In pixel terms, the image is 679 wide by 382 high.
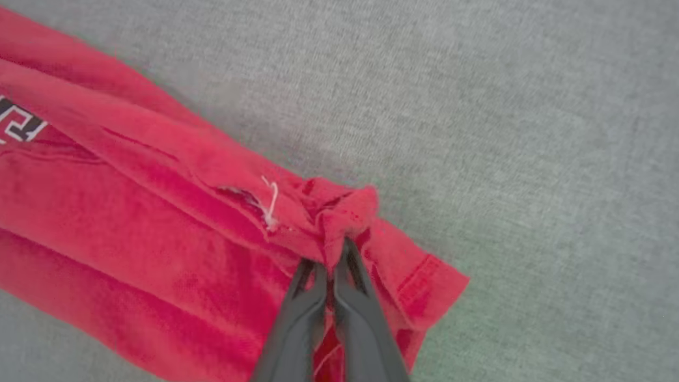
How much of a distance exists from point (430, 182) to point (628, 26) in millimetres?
117

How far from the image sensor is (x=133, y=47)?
0.532 ft

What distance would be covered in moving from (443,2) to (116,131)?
0.160 metres

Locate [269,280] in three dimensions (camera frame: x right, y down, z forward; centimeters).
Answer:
(-3.0, 3.8, 13.5)

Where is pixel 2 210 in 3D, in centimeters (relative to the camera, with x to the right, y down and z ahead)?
(-16.8, 1.0, 14.6)

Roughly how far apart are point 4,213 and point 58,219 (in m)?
0.031

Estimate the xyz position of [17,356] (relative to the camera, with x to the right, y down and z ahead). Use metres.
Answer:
(-0.185, 0.096, 0.167)

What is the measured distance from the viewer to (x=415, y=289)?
126 mm

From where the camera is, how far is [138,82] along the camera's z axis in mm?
147

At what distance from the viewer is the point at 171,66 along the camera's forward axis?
0.158m

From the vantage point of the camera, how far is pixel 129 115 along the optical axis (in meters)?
0.132

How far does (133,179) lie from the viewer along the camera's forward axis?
14.0cm

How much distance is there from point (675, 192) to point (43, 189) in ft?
0.940

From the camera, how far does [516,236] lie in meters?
0.137

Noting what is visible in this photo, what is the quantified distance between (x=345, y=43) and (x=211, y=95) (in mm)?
69

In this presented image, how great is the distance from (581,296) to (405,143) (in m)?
0.094

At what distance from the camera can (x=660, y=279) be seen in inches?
5.21

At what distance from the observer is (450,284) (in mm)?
128
